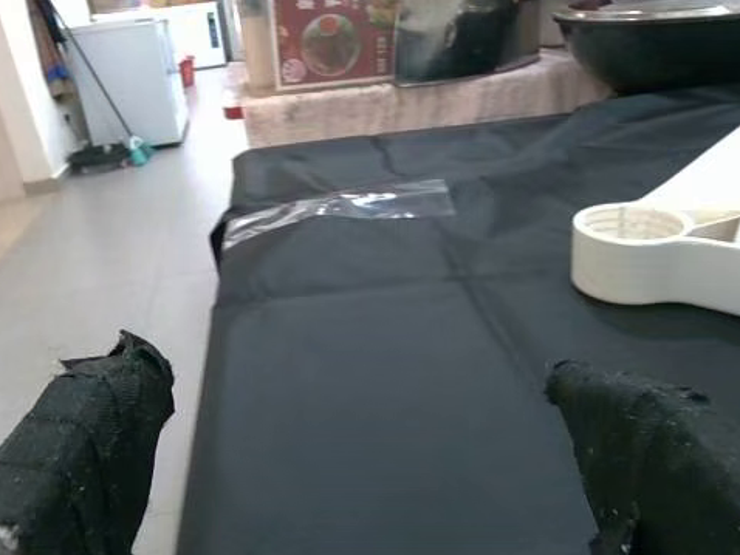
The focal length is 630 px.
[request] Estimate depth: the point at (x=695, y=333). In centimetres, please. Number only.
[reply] 29.0
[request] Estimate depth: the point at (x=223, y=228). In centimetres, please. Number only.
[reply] 51.1
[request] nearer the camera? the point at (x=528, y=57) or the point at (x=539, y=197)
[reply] point at (x=539, y=197)
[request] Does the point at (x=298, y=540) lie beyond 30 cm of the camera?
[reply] No.
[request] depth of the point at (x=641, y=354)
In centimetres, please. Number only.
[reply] 27.8
